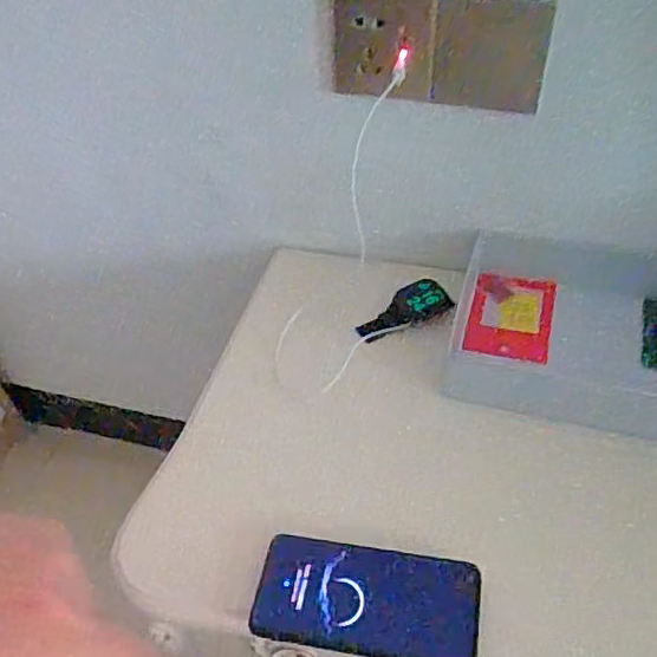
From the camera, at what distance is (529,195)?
600 mm

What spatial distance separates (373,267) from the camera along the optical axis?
670 millimetres

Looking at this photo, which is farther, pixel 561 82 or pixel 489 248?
pixel 489 248

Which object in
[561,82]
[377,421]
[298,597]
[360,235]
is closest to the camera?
[298,597]

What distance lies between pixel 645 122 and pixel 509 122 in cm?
10.1

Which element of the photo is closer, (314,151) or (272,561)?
(272,561)

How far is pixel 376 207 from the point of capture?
2.073 ft

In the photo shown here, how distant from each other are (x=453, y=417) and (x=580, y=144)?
24.7cm

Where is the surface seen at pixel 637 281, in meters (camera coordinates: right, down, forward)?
(0.277, -0.042, 0.616)

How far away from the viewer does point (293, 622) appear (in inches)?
17.32

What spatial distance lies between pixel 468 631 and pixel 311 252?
370mm

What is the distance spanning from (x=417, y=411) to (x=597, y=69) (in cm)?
30.0

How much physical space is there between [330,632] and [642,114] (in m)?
0.44

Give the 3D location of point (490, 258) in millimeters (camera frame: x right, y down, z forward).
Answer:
(154, -67, 650)

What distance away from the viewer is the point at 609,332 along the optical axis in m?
0.63

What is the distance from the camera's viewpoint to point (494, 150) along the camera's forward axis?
57.4cm

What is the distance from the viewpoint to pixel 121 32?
43.8 centimetres

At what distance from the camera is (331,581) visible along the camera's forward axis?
0.45 meters

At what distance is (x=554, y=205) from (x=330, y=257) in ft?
0.69

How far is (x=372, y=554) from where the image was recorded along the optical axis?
1.532ft

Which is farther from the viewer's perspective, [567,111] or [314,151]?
[314,151]

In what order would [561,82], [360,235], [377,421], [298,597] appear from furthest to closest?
[360,235] > [377,421] > [561,82] > [298,597]

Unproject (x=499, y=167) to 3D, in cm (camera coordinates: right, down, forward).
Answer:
(14.6, -13.8, 58.7)
